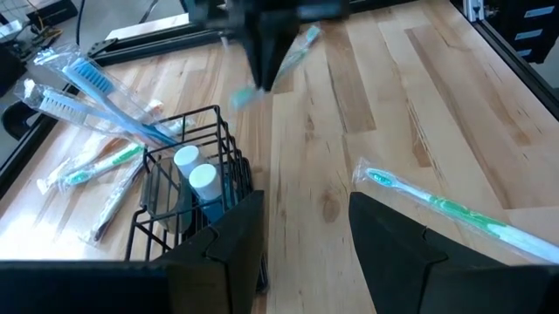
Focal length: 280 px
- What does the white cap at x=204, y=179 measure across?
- 0.8 inches
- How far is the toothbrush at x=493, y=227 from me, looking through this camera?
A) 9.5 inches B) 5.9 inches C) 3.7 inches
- A
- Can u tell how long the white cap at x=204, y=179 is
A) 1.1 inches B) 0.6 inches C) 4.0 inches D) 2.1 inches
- A
